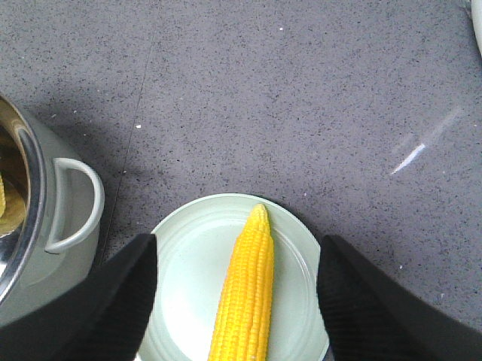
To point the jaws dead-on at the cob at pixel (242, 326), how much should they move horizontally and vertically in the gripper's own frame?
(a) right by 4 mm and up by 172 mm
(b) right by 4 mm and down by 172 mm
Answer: (b) right by 4 mm and down by 172 mm
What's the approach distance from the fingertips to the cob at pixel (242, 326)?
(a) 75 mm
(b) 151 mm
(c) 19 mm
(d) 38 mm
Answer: (b) 151 mm
